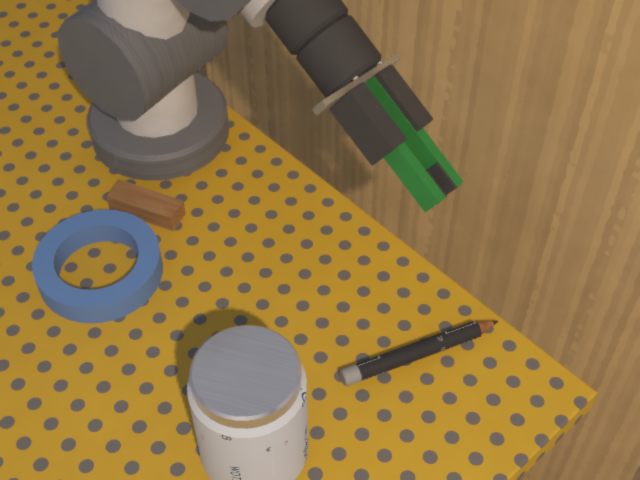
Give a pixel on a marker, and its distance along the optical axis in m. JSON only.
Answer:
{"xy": [414, 352], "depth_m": 0.795}

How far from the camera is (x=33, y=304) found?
33.31 inches

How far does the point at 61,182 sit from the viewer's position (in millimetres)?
944

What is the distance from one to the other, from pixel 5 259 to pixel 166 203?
0.518ft

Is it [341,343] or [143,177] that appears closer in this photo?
[341,343]

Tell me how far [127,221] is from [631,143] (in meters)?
0.485

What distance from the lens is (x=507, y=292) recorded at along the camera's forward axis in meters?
1.193

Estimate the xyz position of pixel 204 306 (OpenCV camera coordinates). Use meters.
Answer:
(-0.104, 0.060, 0.844)

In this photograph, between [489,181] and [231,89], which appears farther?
[231,89]

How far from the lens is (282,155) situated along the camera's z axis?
96.8 centimetres

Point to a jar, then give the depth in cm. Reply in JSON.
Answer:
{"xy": [249, 405], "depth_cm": 64.2}

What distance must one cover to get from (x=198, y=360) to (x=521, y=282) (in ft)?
1.959

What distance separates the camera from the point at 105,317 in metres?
0.829

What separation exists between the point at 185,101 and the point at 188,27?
0.085 m

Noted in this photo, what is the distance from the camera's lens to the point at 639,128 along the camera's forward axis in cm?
88.5

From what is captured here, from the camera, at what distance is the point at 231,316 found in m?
0.837

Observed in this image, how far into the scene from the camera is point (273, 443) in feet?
2.177

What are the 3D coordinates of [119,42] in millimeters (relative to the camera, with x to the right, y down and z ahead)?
(-175, -172, 821)

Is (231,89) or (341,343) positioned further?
(231,89)
